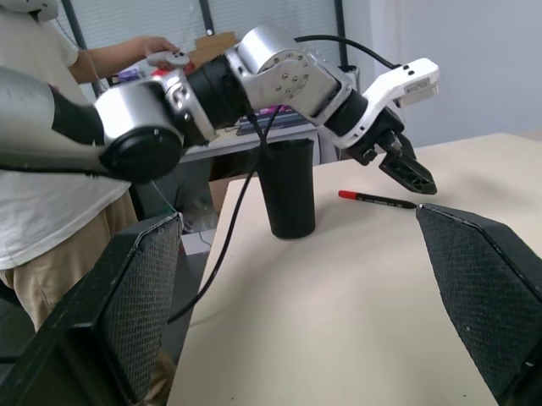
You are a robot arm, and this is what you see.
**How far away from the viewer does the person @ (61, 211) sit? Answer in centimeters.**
Estimated at 65.2 cm.

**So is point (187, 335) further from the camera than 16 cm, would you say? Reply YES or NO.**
YES

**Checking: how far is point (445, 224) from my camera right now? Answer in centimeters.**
The depth is 8.7 cm.

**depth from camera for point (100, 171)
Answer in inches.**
It's roughly 11.4 in from the lens.

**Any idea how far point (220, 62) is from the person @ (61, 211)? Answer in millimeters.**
Around 522 mm.

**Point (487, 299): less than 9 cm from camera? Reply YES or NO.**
YES

